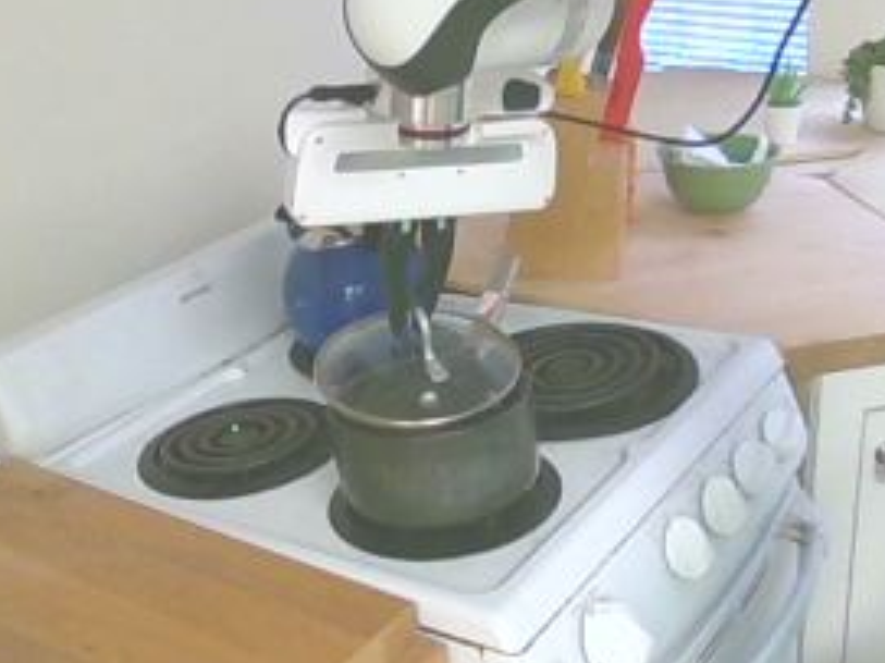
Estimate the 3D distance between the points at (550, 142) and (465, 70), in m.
0.200
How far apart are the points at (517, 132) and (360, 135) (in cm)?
11.3
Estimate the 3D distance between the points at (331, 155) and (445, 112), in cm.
8.4
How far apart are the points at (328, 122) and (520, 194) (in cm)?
15.6
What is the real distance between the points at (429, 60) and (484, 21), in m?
0.041
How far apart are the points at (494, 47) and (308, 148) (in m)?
0.186
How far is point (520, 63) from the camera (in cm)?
79.5
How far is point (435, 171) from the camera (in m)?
0.937
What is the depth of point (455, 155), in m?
0.939
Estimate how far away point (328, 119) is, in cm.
90.8
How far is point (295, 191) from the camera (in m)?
0.909
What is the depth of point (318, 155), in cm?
90.2
